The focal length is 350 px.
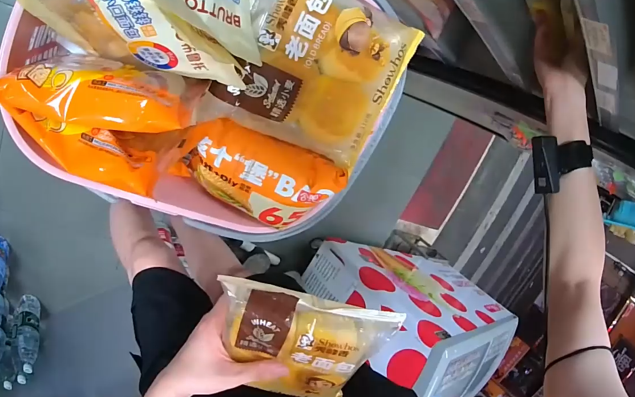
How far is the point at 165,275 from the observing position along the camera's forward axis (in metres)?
0.553

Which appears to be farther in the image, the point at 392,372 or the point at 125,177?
the point at 392,372

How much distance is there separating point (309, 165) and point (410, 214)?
8.079 feet

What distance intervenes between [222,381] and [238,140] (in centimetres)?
24.5

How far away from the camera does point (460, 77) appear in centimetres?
71.7

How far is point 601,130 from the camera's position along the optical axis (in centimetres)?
45.1

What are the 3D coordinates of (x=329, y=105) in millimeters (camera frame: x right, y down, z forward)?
(11, -87, 324)

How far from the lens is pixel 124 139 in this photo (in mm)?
227

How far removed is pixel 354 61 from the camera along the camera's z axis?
30.4 centimetres

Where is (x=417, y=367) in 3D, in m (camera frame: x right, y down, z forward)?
(0.324, 0.569, 1.036)

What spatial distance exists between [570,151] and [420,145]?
154.4 centimetres

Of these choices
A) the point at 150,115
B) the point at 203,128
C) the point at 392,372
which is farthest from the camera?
the point at 392,372

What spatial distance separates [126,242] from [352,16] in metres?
0.549

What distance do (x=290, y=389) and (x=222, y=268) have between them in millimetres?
463

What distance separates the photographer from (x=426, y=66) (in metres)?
0.749

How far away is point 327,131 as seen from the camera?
335 millimetres

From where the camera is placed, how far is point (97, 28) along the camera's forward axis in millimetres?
220

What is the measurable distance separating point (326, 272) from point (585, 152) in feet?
3.822

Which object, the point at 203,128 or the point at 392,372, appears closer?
the point at 203,128

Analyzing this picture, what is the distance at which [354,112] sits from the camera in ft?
1.091

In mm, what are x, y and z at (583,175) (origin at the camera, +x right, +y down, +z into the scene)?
(334, -18, 349)

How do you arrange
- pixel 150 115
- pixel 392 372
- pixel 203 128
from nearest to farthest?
1. pixel 150 115
2. pixel 203 128
3. pixel 392 372
